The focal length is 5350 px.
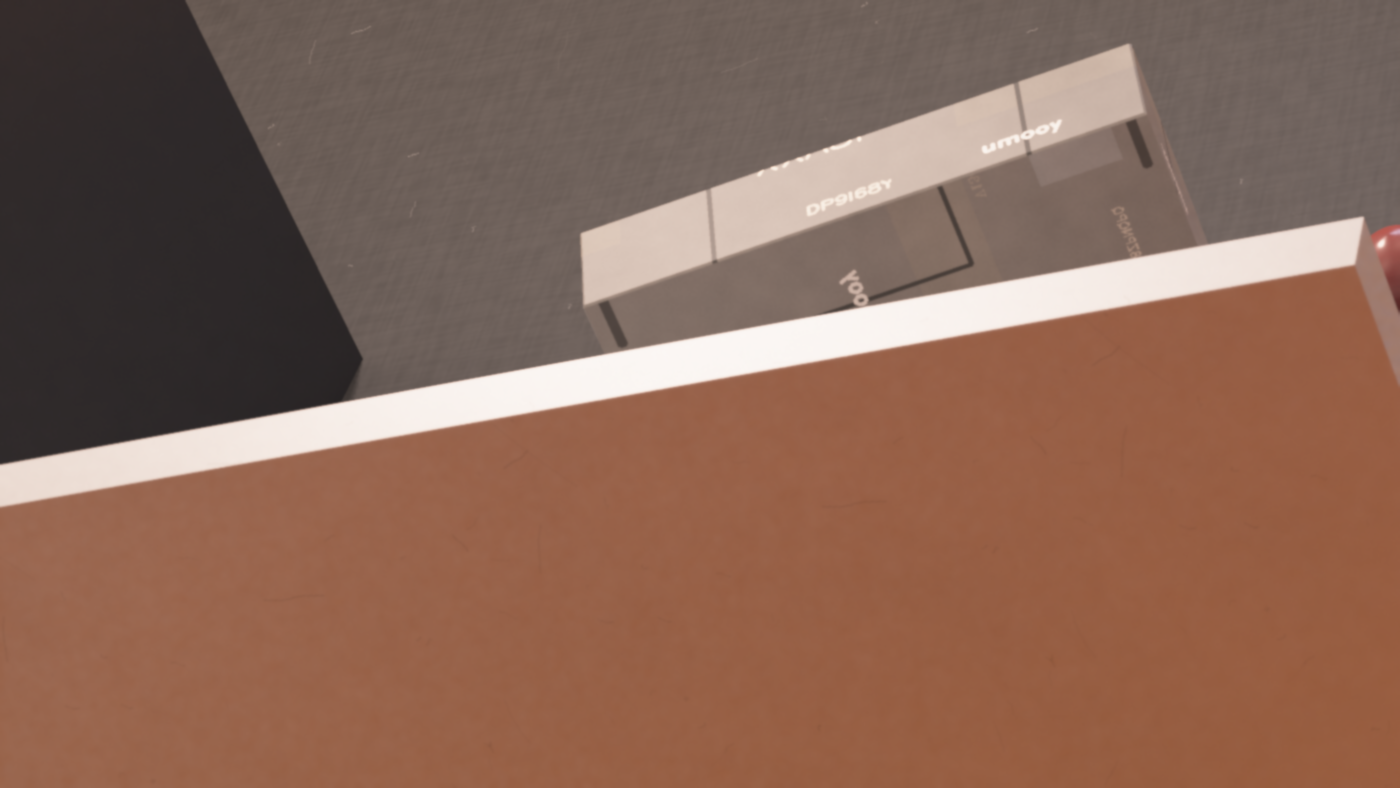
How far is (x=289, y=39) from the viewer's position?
279.6cm

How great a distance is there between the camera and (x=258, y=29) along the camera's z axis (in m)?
2.82

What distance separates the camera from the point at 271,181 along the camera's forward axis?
8.036 feet

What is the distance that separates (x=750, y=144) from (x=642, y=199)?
58mm

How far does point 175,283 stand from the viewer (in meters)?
2.36

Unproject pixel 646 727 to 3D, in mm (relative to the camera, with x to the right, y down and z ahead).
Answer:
(-15, 91, 1462)

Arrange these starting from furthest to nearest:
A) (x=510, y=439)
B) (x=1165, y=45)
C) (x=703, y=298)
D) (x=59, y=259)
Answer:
(x=1165, y=45), (x=59, y=259), (x=703, y=298), (x=510, y=439)

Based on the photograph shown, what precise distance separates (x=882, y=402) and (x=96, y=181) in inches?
39.02

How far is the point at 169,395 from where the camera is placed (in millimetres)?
2344

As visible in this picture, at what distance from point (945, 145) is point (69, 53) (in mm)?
556

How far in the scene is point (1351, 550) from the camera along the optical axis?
1.37 meters

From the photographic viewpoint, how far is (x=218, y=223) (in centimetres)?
240.1

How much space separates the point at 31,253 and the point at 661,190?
0.38 m

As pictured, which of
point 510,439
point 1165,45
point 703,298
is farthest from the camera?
point 1165,45

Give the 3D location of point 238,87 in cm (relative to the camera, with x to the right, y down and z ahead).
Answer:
(-23.9, -15.9, 277.4)

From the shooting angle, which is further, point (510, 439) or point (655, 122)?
point (655, 122)

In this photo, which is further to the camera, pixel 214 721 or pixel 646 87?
pixel 646 87

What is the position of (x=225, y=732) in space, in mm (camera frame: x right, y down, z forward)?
(-133, 95, 1496)

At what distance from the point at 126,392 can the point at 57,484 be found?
33.71 inches

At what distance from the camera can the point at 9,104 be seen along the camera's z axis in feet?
7.40

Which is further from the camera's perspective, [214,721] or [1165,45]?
[1165,45]

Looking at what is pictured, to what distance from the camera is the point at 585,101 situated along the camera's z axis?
262.7cm

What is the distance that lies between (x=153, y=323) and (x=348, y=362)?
172 mm
